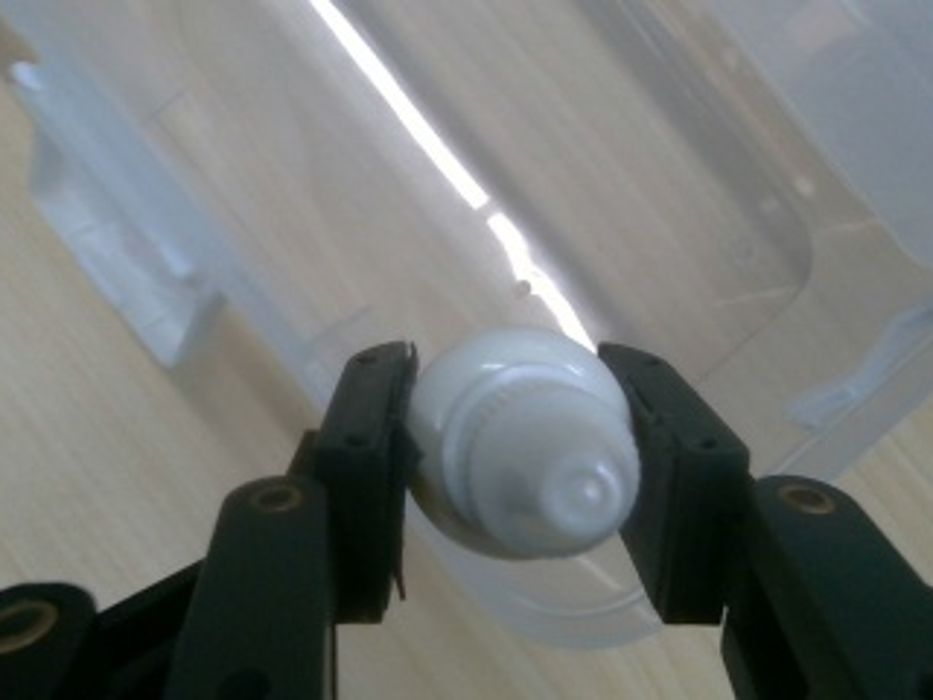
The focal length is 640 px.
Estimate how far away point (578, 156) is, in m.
0.253
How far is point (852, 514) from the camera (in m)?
0.066
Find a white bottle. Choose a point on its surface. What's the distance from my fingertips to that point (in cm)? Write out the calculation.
Where the fingertips would meet: at (492, 386), depth ≈ 11.2 cm
White bottle: at (526, 479), depth ≈ 7.1 cm
Forward = object depth - fingertip depth = 7.1 - 11.2 = -4.1 cm
Right of the fingertips ≈ 0.1 cm
Down from the fingertips ≈ 0.8 cm
Total distance = √(forward² + right² + down²) = √((-4.1)² + 0.1² + 0.8²) = 4.2 cm
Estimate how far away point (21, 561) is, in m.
0.235
